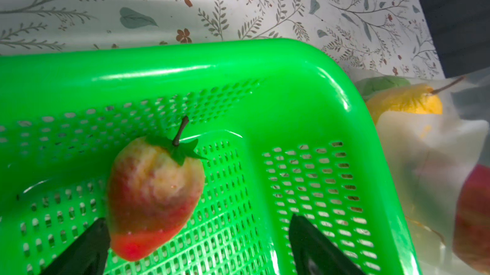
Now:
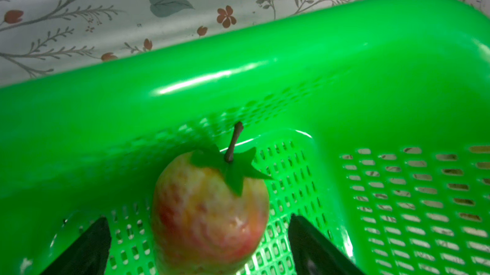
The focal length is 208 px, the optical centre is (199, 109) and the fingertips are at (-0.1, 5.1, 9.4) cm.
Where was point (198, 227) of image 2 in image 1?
[147, 188]
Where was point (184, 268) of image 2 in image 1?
[132, 229]
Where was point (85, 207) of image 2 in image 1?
[41, 183]
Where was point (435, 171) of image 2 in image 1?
[315, 161]
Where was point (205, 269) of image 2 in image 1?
[150, 228]
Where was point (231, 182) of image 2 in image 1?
[175, 158]
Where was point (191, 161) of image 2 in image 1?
[145, 140]
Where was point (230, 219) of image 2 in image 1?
[173, 184]
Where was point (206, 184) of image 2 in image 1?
[156, 157]
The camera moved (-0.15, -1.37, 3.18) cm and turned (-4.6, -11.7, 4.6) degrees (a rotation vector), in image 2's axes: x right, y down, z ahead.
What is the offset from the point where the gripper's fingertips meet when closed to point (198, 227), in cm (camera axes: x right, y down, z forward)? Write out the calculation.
In image 1: (147, 188)
Lens distortion: small
With the camera's turn undone = (147, 188) rotated by (4.6, 11.7, -4.6) degrees = (197, 170)
Parallax in y = 170 - 227 = -57 px
Pixels from centre = 170 - 109 = 61 px
Depth = (focal length · move down - pixels from centre · move ahead) / parallax = (208 · (-1.37) - 61 · 3.18) / (-57) = (-284.96 - 193.98) / (-57) = -478.94 / (-57) = 8.4 cm
Right of the camera ≈ 0.0 cm
Down from the camera ≈ 4.4 cm
From the fingertips = (right, down, depth) - fingertips = (0.0, 4.4, 8.4) - (-0.1, 5.1, 9.4) = (0.1, -0.7, -1.0) cm
Between the fingers? maybe
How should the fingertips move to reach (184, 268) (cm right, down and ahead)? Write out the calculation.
In image 1: (132, 229)
Lens distortion: small
With the camera's turn undone = (132, 229) rotated by (4.6, 11.7, -4.6) degrees = (187, 207)
Parallax in y = 207 - 268 = -61 px
Pixels from centre = 207 - 109 = 98 px
Depth = (focal length · move down - pixels from centre · move ahead) / parallax = (208 · (-1.37) - 98 · 3.18) / (-61) = (-284.96 - 311.64) / (-61) = -596.6 / (-61) = 9.8 cm
Right of the camera ≈ -0.7 cm
Down from the camera ≈ 7.0 cm
From the fingertips = (right, down, depth) - fingertips = (-0.7, 7.0, 9.8) - (-0.1, 5.1, 9.4) = (-0.6, 1.9, 0.4) cm
Between the fingers? no
